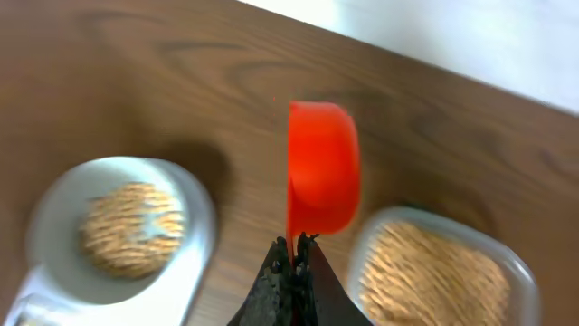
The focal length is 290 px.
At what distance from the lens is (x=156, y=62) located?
0.368 metres

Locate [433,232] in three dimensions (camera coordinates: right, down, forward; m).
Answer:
(0.142, 0.068, 0.282)

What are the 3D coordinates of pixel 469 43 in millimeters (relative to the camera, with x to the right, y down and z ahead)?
(217, -141, 346)

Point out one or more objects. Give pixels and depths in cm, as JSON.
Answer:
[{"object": "bowl", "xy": [118, 226], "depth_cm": 27.7}, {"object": "red scoop", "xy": [322, 167], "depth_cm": 11.7}]

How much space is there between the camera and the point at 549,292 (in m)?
0.331

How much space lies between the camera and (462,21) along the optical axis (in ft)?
1.054

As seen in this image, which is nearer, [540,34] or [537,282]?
[540,34]

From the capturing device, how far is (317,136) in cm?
12.1

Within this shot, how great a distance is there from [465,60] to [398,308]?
1.019 feet

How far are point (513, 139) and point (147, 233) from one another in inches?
17.65

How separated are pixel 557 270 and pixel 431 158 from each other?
0.620 feet

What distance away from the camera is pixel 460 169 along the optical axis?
0.361 meters

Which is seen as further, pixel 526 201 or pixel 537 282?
pixel 526 201

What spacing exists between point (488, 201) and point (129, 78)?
1.519 feet

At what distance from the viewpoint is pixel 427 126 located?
37.1 centimetres

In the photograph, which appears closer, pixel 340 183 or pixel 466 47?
pixel 340 183

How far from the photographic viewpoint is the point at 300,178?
11.5cm

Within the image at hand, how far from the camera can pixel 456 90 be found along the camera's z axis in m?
0.388
